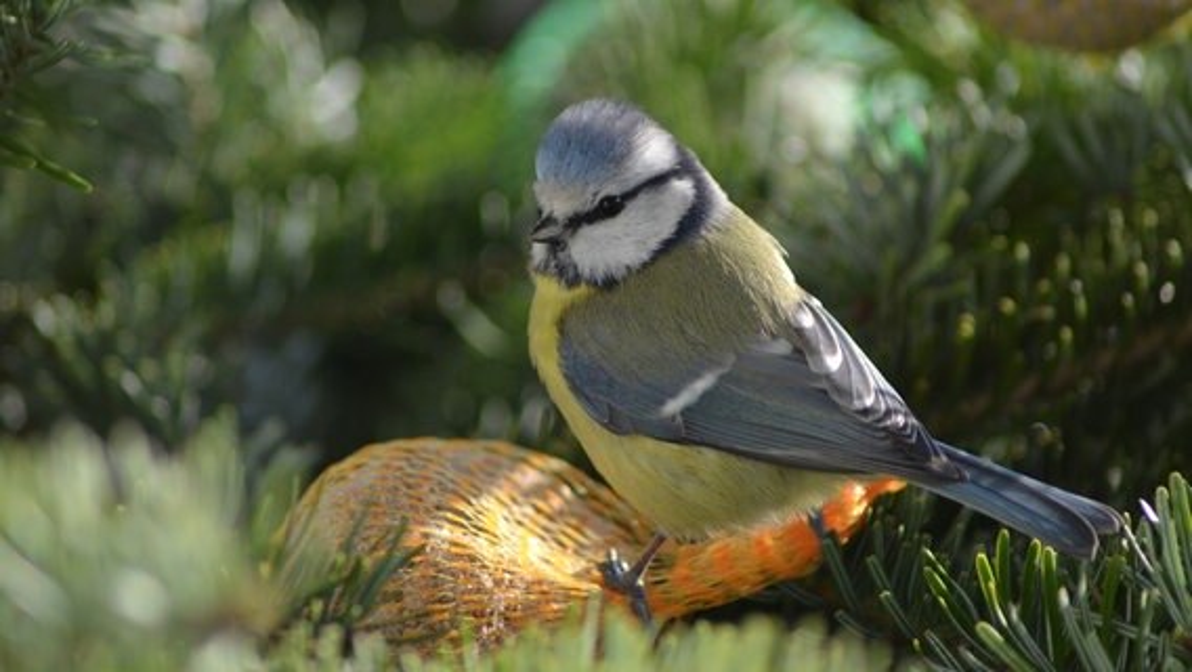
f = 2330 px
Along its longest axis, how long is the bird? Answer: About 112 mm, I think.
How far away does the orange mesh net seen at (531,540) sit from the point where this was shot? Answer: Looks like 330 mm.
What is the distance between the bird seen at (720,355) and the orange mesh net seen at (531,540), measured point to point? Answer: Estimated: 78 mm.
